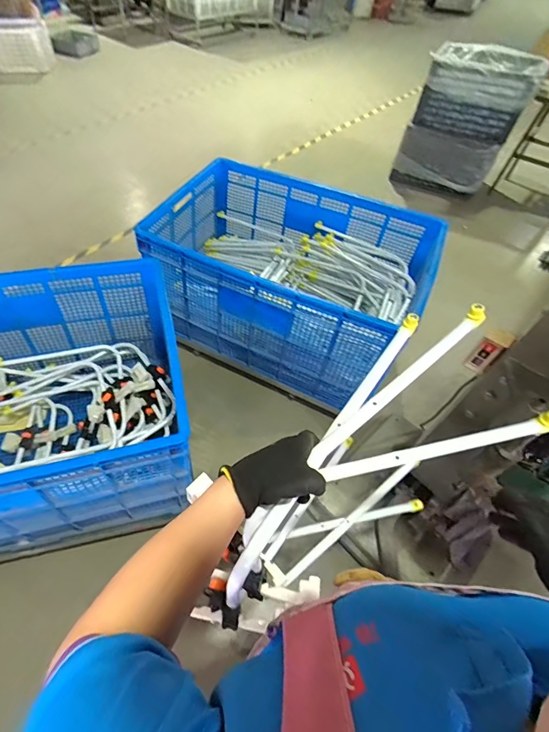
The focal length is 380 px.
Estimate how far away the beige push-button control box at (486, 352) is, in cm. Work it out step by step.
Edge pixels: (467, 368), (508, 332)
Physical size ≈ 12.6 cm
Apparent size = √((508 - 467)² + (368 - 332)²) = 55 px
Distance = focal length × physical size / apparent size = 380 × 12.6 / 55 = 87.1 cm
